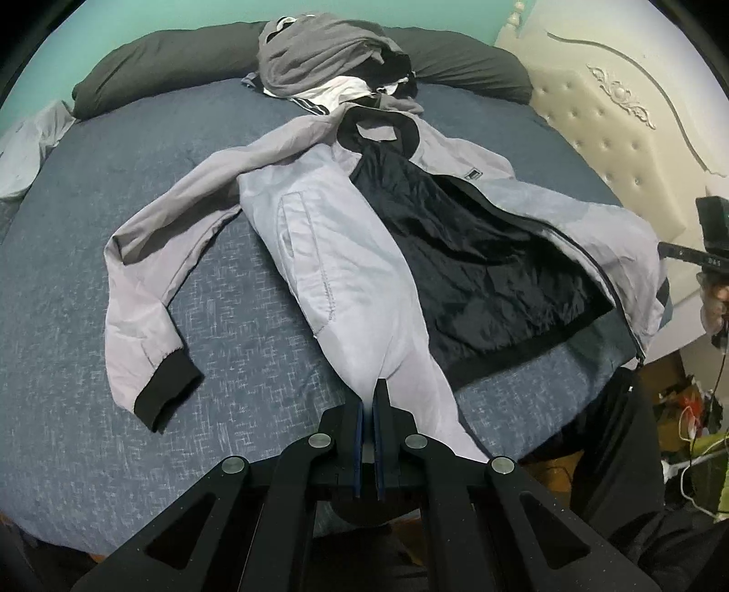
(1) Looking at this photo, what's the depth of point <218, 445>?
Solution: ~9.6 in.
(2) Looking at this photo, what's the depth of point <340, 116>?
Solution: ~17.5 in.
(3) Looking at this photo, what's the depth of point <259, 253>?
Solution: ~14.5 in.
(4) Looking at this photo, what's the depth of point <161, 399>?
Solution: ~9.0 in.
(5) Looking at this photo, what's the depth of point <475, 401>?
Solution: ~13.1 in.
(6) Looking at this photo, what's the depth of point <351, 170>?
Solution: ~18.0 in.
